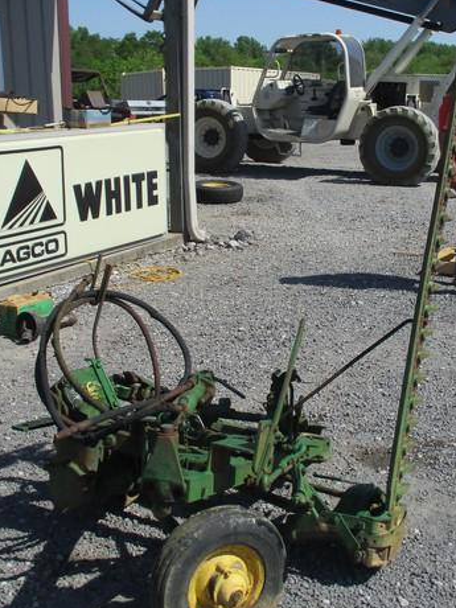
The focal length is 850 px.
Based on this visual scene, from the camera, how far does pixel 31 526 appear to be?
3696 millimetres

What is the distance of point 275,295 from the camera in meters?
7.14

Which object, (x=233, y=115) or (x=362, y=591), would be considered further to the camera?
(x=233, y=115)

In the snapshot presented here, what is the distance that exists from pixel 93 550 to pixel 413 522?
1.33 m

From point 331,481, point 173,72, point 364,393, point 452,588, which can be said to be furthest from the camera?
point 173,72

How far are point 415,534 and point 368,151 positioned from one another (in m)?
10.9

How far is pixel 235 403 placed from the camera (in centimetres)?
486

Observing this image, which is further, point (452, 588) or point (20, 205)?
point (20, 205)

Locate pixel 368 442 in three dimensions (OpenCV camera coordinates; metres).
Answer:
(0.72, 0.70, 4.39)

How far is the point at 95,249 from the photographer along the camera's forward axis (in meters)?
7.91

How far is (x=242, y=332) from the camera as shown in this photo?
20.2 ft

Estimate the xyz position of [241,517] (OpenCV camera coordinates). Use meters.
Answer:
(0.05, 0.72, 2.95)

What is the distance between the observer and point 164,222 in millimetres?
8833

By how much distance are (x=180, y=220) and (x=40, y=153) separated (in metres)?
2.39

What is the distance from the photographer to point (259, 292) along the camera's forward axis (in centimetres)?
723

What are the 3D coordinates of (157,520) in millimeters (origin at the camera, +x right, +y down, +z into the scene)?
(-284, 879, 3582)

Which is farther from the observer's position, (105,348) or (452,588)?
(105,348)

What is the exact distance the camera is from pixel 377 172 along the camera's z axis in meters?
13.8

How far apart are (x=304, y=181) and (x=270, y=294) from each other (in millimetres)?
7507

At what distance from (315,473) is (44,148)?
4.29 m

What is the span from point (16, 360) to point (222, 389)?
141 cm

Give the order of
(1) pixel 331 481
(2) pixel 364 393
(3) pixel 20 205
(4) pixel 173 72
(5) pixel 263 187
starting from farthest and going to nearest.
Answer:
(5) pixel 263 187 → (4) pixel 173 72 → (3) pixel 20 205 → (2) pixel 364 393 → (1) pixel 331 481

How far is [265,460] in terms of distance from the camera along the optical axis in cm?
315
